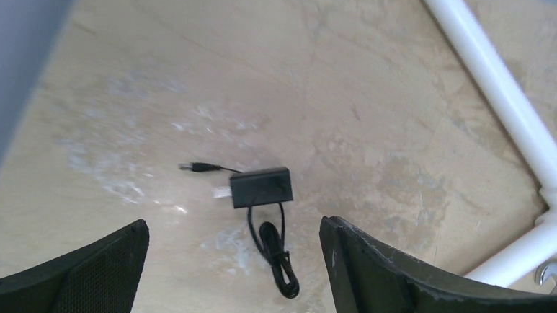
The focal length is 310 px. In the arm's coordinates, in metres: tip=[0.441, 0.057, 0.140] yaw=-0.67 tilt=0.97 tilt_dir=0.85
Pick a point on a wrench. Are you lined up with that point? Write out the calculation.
Wrench: pixel (542, 272)
Spot straight below the gripper: (235, 216)
Error right in the picture: about 0.290 m
Error up in the picture: about -0.052 m
Picture right, in the arm's axes = (cos(yaw), sin(yaw)) = (cos(-0.67), sin(-0.67)) = (0.784, -0.621)
Picture up, in the arm's axes = (-sin(yaw), cos(yaw)) = (0.621, 0.784)
Move = error right * picture right + error up * picture up = 0.290 * (0.784, -0.621) + (-0.052) * (0.621, 0.784) = (0.195, -0.221) m
New position = tip + move = (0.441, 0.057) + (0.195, -0.221) = (0.636, -0.164) m
Length of the move = sqrt(0.195^2 + (-0.221)^2) = 0.295 m
Lined up (within 0.02 m)? 0.295 >= 0.02, so no
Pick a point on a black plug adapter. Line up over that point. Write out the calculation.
Black plug adapter: pixel (261, 187)
Spot straight below the gripper: (235, 216)
Error right in the picture: about 0.018 m
Error up in the picture: about 0.023 m
Picture right, in the arm's axes = (cos(yaw), sin(yaw)) = (cos(-0.67), sin(-0.67)) = (0.784, -0.621)
Picture up, in the arm's axes = (-sin(yaw), cos(yaw)) = (0.621, 0.784)
Move = error right * picture right + error up * picture up = 0.018 * (0.784, -0.621) + 0.023 * (0.621, 0.784) = (0.028, 0.007) m
New position = tip + move = (0.441, 0.057) + (0.028, 0.007) = (0.469, 0.064) m
Length of the move = sqrt(0.028^2 + 0.007^2) = 0.029 m
Lined up before the move (within 0.02 m)? 0.029 >= 0.02, so no
